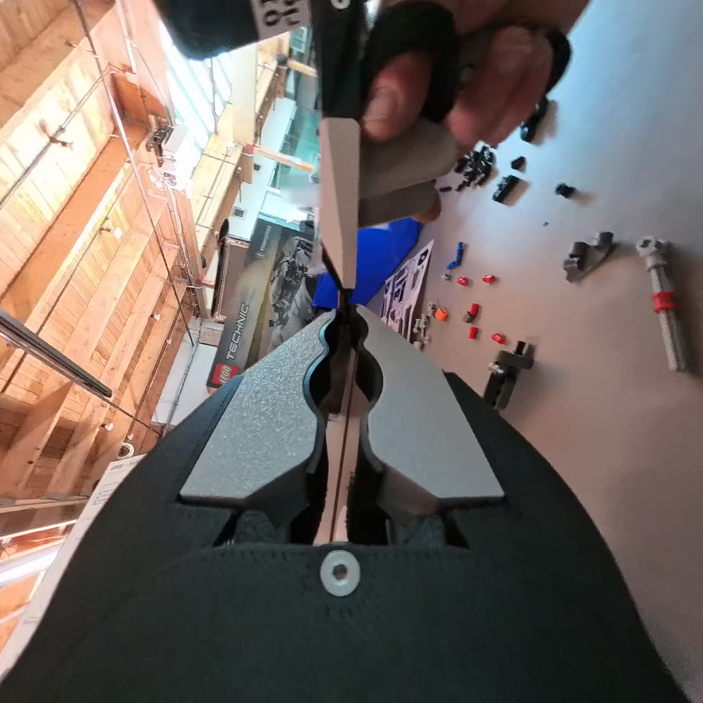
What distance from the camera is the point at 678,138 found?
0.16 metres

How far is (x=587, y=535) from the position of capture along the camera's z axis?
0.194ft

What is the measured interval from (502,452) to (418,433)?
0.02 meters

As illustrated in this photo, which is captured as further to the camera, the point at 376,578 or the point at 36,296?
the point at 36,296

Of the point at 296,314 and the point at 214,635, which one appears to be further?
the point at 296,314

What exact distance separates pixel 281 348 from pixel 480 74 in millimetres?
152

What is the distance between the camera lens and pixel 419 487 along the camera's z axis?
0.07 meters

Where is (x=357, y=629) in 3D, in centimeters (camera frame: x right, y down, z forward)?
(0.1, 3.7, 4.4)

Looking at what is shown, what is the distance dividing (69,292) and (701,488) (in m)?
5.27

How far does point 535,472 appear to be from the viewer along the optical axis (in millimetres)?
70

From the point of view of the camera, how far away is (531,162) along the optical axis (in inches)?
10.20

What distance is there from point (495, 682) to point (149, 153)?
19.963 feet

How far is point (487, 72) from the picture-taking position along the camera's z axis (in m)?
0.14

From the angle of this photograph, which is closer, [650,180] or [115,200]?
[650,180]

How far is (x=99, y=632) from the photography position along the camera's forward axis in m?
0.04

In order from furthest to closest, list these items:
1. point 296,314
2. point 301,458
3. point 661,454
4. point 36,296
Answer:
point 36,296
point 296,314
point 661,454
point 301,458

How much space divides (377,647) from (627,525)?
0.499 ft

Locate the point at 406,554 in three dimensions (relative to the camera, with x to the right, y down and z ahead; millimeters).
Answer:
(8, 32, 52)

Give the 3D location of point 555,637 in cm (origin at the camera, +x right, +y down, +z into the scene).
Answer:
(2.6, 3.7, 4.4)

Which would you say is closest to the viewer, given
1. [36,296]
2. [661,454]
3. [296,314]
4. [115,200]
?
[661,454]

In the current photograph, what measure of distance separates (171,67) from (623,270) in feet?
21.28

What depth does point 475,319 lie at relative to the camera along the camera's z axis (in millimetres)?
282

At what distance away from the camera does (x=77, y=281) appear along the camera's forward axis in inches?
157.93
